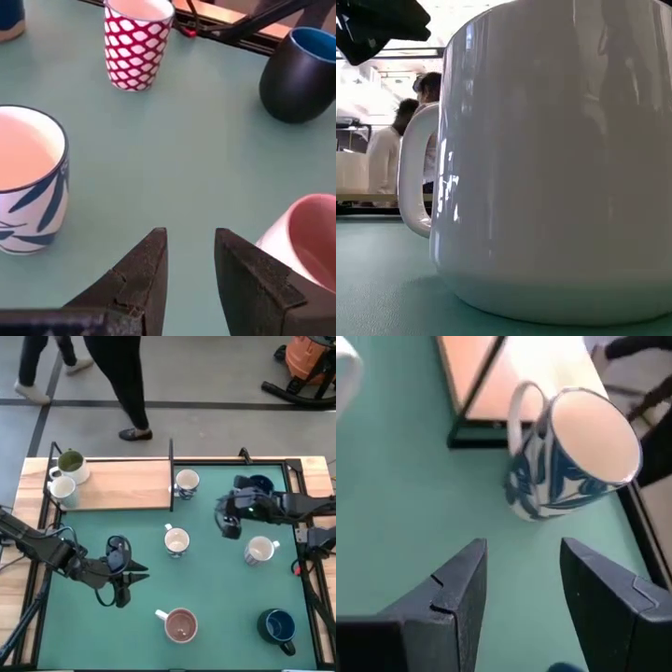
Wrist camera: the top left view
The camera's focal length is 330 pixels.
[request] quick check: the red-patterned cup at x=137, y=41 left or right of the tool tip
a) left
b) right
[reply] a
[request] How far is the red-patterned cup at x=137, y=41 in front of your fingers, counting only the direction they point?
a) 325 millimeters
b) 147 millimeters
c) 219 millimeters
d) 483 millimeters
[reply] a
